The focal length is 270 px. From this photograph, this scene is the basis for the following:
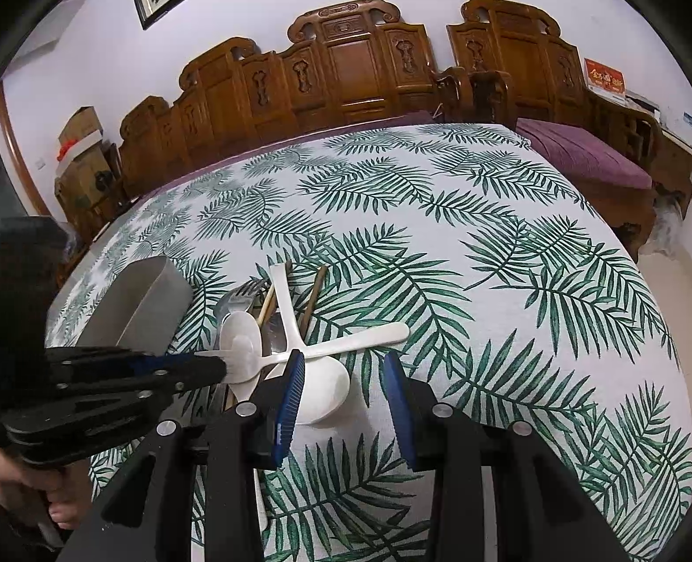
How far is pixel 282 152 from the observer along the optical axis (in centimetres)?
58.6

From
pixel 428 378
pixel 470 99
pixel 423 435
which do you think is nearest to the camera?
pixel 423 435

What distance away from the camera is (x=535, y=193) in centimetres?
26.8

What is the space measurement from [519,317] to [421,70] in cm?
120.6

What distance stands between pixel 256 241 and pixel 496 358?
0.28 metres

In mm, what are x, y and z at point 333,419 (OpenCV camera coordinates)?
(-7, 85, 151)

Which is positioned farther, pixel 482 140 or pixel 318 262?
pixel 482 140

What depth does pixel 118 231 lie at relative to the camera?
2.076 feet

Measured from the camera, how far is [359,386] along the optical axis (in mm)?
164

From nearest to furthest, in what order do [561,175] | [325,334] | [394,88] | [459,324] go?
[459,324], [325,334], [561,175], [394,88]

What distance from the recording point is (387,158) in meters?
0.41

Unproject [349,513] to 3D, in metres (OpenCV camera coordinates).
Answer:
(0.002, 0.126, 0.108)

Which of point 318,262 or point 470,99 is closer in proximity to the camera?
point 318,262

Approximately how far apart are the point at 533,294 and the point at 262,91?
1406 mm

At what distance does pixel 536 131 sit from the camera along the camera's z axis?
0.65 m

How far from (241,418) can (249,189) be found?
0.46m

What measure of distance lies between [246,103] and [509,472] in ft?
4.99

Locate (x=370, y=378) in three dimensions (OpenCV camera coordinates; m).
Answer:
(0.016, 0.063, 0.166)

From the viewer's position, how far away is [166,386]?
0.11 meters

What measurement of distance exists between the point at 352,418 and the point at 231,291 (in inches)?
6.98

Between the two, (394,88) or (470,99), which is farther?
(394,88)

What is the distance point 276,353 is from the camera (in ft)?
0.61

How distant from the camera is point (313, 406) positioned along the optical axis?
15.7 centimetres
